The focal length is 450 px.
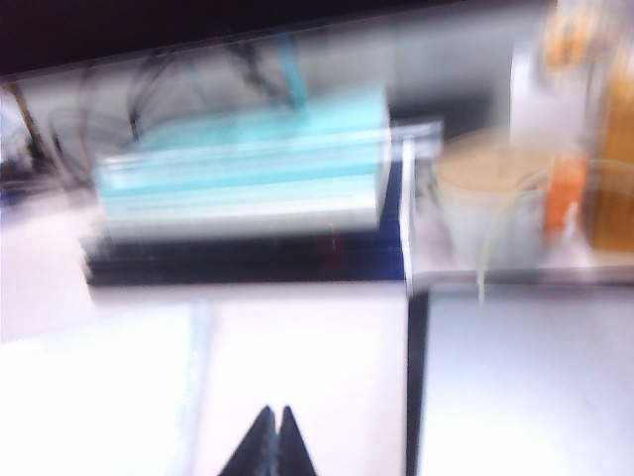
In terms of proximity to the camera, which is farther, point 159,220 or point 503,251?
point 159,220

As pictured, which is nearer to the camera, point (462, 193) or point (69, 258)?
point (462, 193)

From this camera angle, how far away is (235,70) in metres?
0.52

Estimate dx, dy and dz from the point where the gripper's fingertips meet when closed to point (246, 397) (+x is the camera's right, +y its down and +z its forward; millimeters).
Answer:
(-40, 65, 192)

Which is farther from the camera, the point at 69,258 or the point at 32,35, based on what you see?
the point at 69,258

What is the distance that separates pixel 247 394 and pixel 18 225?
19.45 inches

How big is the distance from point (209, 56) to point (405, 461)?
1.132 feet

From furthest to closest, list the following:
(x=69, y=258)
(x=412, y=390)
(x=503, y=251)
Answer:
(x=69, y=258) → (x=503, y=251) → (x=412, y=390)

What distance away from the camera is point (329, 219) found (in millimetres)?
370

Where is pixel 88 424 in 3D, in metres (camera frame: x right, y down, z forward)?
(-0.149, 0.120, 0.289)

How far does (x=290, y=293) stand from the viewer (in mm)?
376

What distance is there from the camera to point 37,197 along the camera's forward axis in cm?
68.7

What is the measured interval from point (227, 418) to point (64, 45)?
350 millimetres

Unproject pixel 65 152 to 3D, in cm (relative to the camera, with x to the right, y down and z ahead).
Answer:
(-37.3, -12.2, 65.8)

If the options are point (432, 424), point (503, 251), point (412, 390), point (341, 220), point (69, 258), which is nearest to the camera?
point (432, 424)

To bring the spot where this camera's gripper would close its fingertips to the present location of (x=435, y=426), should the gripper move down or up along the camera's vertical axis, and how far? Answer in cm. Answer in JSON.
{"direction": "down", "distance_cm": 5.8}

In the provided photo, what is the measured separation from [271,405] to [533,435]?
147 millimetres

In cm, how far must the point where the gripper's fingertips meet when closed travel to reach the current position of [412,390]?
19.3

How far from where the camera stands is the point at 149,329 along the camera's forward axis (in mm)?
366

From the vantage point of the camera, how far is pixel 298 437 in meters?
0.08

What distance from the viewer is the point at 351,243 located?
0.36 meters

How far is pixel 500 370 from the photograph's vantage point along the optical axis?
0.25 meters

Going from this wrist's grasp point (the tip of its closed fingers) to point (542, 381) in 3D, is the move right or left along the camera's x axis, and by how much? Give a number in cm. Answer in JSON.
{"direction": "right", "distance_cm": 12.5}

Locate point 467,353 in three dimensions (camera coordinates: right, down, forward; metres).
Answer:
(0.084, 0.068, 0.264)

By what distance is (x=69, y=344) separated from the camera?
0.37 metres

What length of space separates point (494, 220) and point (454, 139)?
0.922 ft

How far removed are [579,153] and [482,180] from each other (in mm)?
100
